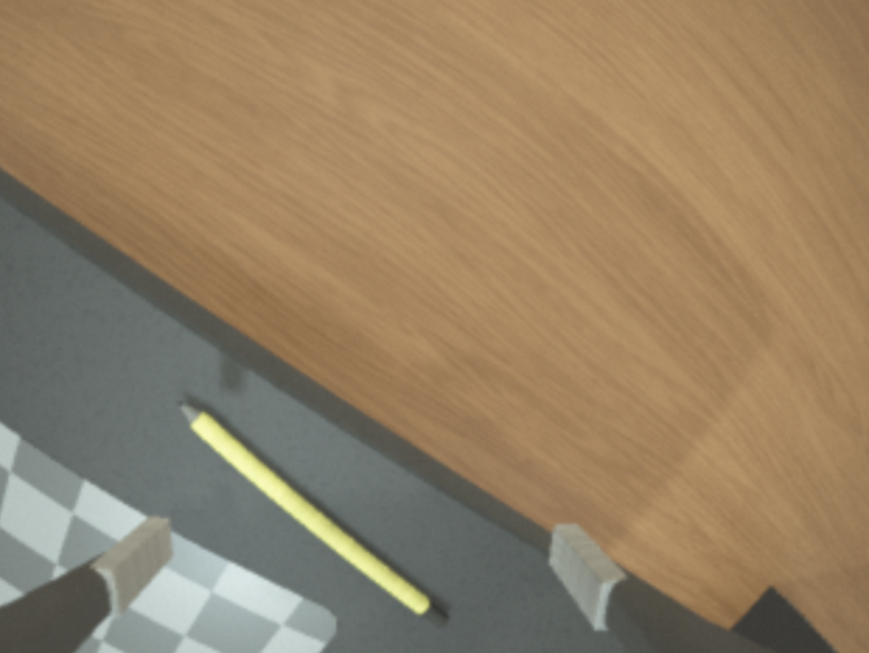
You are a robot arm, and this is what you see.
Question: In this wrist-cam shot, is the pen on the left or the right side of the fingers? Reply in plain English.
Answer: Confirmed: left.

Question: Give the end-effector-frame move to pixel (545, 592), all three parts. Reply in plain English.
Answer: The move is 80 millimetres right, 56 millimetres down and 72 millimetres forward.

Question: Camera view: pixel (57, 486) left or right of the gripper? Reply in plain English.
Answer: I'd say left.

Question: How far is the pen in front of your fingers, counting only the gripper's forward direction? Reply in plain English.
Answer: 52 millimetres more.

